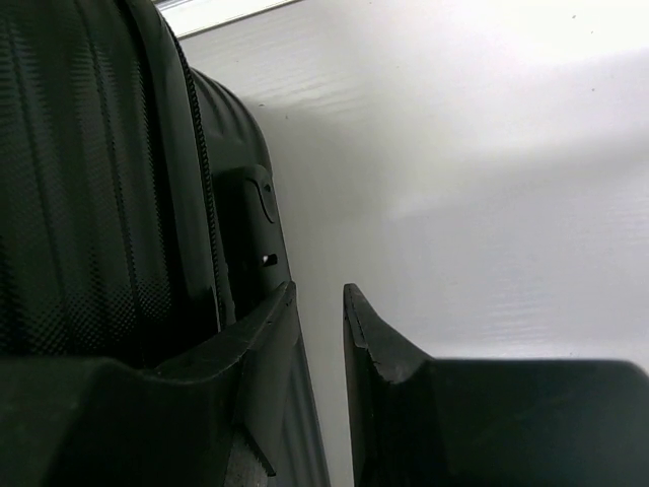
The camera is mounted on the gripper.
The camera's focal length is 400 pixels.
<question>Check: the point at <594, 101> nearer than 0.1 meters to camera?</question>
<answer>No</answer>
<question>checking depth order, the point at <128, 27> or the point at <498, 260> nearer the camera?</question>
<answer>point at <128, 27></answer>
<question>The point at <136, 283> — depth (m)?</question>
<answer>0.10</answer>
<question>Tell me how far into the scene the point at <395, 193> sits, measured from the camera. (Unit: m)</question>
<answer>0.23</answer>
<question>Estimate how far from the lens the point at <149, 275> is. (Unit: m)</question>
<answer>0.11</answer>
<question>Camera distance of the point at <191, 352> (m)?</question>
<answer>0.08</answer>
